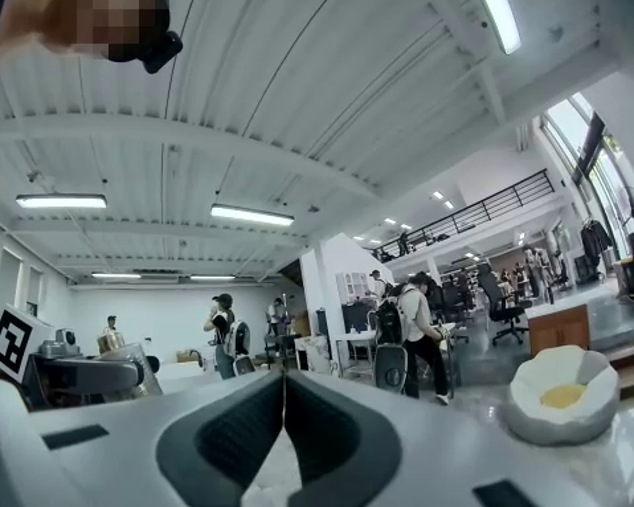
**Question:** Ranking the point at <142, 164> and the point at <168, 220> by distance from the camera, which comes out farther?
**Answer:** The point at <168, 220> is further.

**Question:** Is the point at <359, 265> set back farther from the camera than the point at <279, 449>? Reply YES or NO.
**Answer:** YES

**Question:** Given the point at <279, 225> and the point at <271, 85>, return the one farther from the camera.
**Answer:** The farther one is the point at <279, 225>.

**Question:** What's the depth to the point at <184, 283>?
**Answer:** Around 4.14 m.

